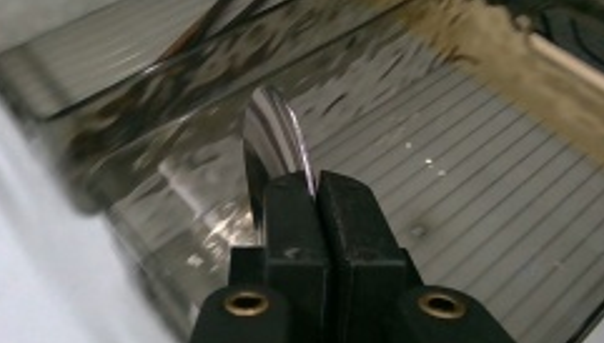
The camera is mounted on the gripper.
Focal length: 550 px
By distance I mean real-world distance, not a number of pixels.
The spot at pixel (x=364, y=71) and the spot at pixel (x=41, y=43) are 21.4 centimetres apart.
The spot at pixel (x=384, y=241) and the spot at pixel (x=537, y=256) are 22.3 centimetres apart.
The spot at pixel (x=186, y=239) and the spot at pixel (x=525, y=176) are 18.5 centimetres apart.
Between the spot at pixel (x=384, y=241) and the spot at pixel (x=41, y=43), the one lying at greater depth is the spot at pixel (x=41, y=43).
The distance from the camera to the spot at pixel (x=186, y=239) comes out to 26.8 centimetres.
